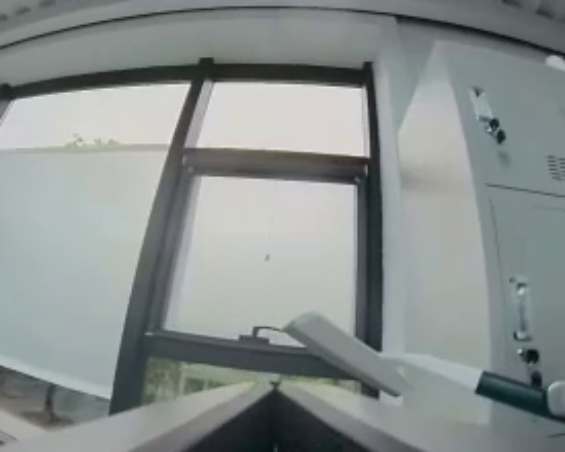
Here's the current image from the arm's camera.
Input: Find the depth of the spot at pixel (x=426, y=50).
A: 83 cm
B: 131 cm
Output: B: 131 cm
Input: how far away is the spot at pixel (x=506, y=321) from the camera in this shot
A: 193 cm
B: 88 cm
C: 41 cm
D: 19 cm
Output: C: 41 cm
Input: From where this photo was taken, how far away is the spot at pixel (x=344, y=190)?
A: 140 cm
B: 240 cm
Output: A: 140 cm
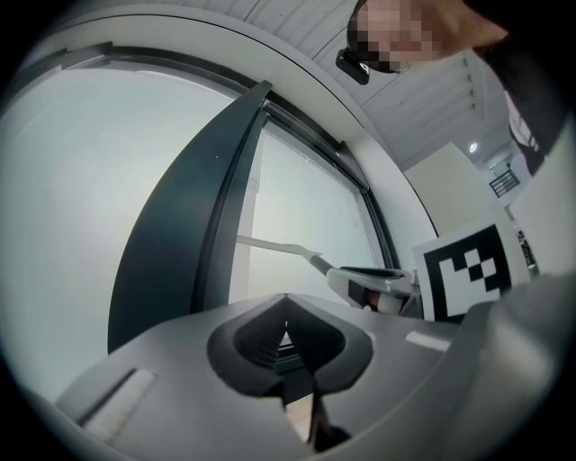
Input: Find the depth of the spot at pixel (x=286, y=138).
A: 91 cm
B: 246 cm
C: 56 cm
D: 150 cm
Output: C: 56 cm
Input: how far away is the spot at pixel (x=346, y=212) from the camera in this shot
A: 96 cm
B: 68 cm
C: 134 cm
Output: B: 68 cm
Input: From where this photo was taken, how far away is the spot at pixel (x=299, y=337)?
A: 4 cm
B: 9 cm
Output: B: 9 cm
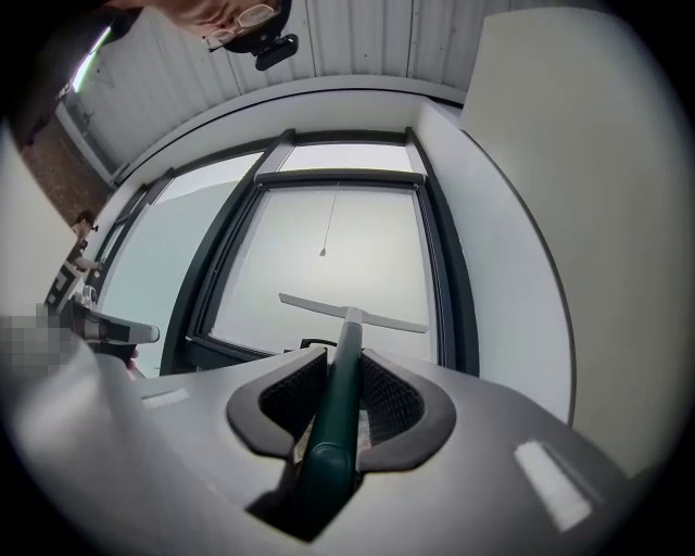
Input: Find the depth of the spot at pixel (x=211, y=212).
A: 8 cm
B: 16 cm
C: 35 cm
D: 75 cm
Output: D: 75 cm
Input: how far away is the spot at pixel (x=335, y=399) from the camera in this shot
A: 8 cm
B: 5 cm
C: 12 cm
Output: A: 8 cm
Input: From where this photo was taken, how far away is the spot at pixel (x=447, y=224)?
A: 23 cm
B: 50 cm
Output: B: 50 cm
